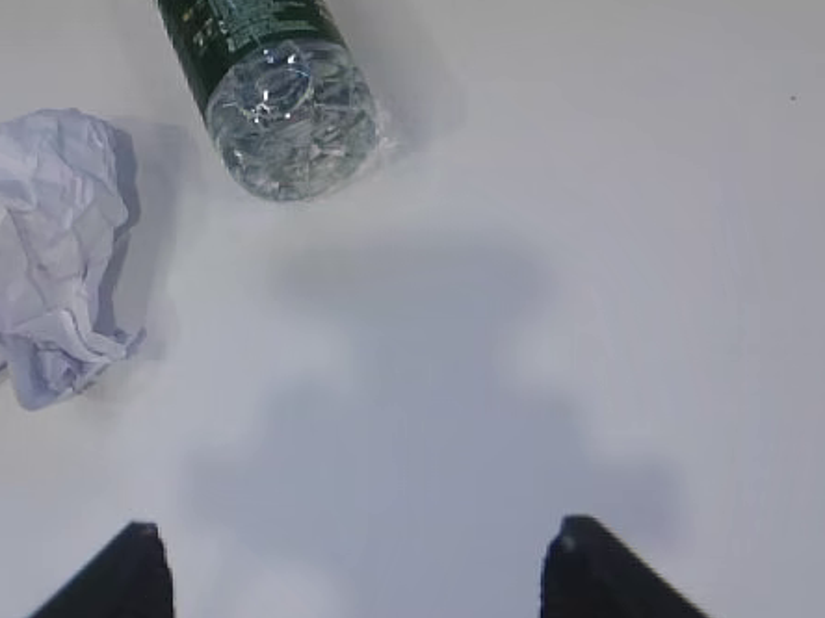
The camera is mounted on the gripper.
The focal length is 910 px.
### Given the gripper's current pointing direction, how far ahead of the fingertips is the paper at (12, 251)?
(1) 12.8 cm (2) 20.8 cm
(2)

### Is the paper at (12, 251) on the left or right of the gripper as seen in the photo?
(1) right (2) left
(2)

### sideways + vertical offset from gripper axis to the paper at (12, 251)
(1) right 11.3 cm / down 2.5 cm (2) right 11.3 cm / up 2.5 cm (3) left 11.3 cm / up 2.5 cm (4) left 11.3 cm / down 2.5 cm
(4)

